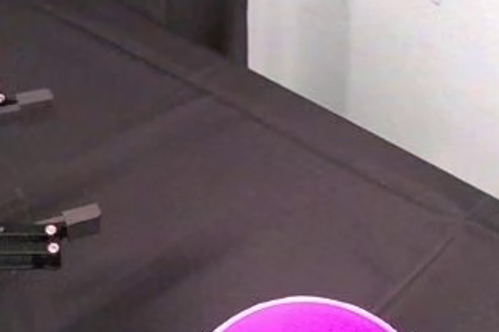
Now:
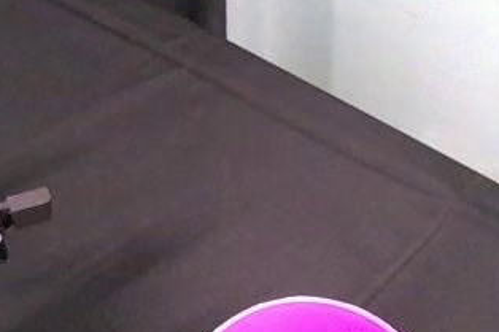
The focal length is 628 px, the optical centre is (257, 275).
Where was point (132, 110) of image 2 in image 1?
[164, 134]
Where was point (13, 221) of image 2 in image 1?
[67, 233]
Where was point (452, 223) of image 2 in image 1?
[461, 239]
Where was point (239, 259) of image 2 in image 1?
[264, 271]
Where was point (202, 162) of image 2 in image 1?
[229, 183]
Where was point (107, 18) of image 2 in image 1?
[139, 49]
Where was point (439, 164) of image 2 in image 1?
[449, 185]
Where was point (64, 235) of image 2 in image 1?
[103, 249]
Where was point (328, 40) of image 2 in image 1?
[344, 68]
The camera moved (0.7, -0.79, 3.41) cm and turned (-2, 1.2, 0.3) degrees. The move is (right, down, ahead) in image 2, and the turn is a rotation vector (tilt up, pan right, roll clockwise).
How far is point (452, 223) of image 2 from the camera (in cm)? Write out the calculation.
In image 1: (461, 239)
Lens distortion: small
With the camera's turn undone = (461, 239) rotated by (2, -1.2, -0.3) degrees = (447, 216)
Parallax in y = 216 − 223 = -7 px, too small to triangulate
Depth by eye ≈ 42.1 cm
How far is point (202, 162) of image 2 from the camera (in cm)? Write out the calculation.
In image 1: (229, 183)
Lens distortion: small
With the camera's turn undone = (229, 183) rotated by (2, -1.2, -0.3) degrees = (215, 161)
Parallax in x = 215 − 202 = 13 px
Pixels from centre = 215 − 257 = -42 px
Depth = (focal length × move right − pixels from centre × move ahead) / parallax = (628 × 0.7 − (-42) × 3.41) / 13 = (439.6 − (-143.22)) / 13 = 582.82 / 13 = 44.8 cm
